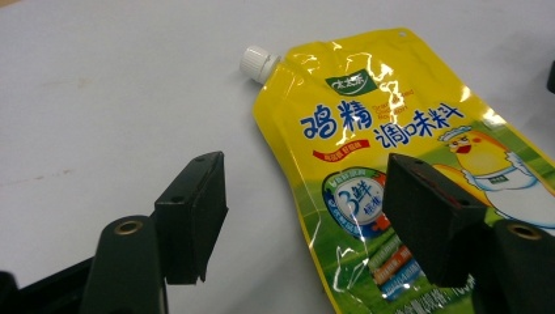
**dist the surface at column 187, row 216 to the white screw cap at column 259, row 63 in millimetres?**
About 135 millimetres.

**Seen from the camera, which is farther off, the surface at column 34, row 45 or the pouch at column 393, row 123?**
The surface at column 34, row 45.

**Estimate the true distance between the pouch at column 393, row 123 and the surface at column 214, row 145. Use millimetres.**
About 113 millimetres.

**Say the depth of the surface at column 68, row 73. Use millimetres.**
About 196 millimetres.

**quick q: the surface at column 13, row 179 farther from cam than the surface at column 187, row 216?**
Yes.

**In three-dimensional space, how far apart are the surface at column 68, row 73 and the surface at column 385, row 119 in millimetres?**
About 217 millimetres.

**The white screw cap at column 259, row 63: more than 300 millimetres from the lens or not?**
No.

